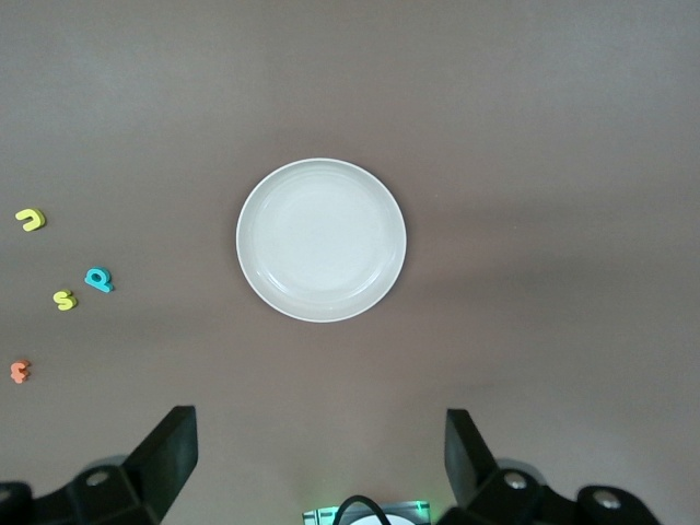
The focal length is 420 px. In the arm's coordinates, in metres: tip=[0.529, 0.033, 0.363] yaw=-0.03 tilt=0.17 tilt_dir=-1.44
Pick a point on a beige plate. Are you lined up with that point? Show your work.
Beige plate: pixel (323, 242)
Going straight down, the gripper lands at: (332, 231)
Offset right in the image: about -0.012 m
Offset up in the image: about -0.013 m
Image right, in the arm's axes = (cos(yaw), sin(yaw)) = (cos(-0.03), sin(-0.03)) = (1.000, -0.030)
Image up, in the arm's axes = (-sin(yaw), cos(yaw)) = (0.030, 1.000)
Move = offset right * image right + offset up * image up = -0.012 * (1.000, -0.030) + (-0.013) * (0.030, 1.000) = (-0.012, -0.013) m
New position = tip + move = (0.529, 0.033) + (-0.012, -0.013) = (0.517, 0.020) m
Distance to move = sqrt((-0.012)^2 + (-0.013)^2) = 0.018 m
Lined up (within 0.02 m)? 0.018 < 0.02, so yes
